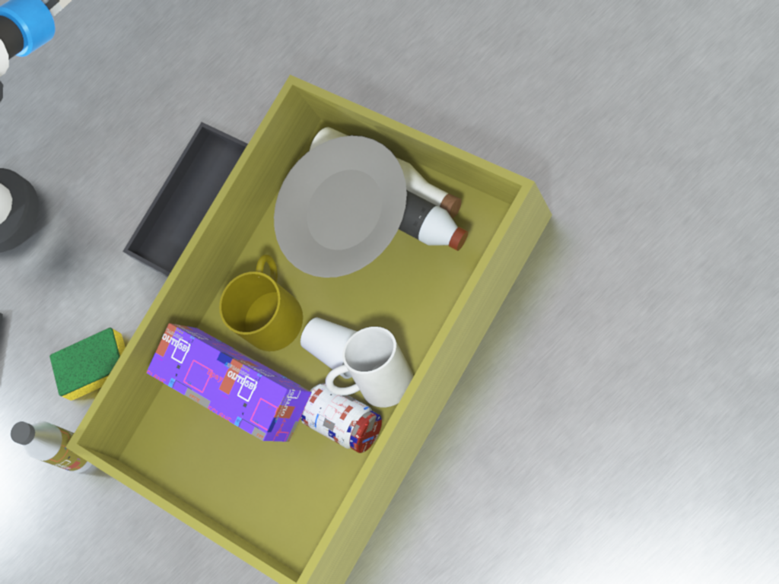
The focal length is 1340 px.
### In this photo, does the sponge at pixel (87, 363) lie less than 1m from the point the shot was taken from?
no

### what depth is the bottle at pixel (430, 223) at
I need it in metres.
1.79

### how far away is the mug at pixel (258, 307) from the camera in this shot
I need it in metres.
1.92

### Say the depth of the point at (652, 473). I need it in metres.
1.68

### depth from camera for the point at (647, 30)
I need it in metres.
1.87

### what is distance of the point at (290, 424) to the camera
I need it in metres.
1.77

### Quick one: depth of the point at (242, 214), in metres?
1.91

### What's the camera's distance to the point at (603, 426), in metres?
1.72

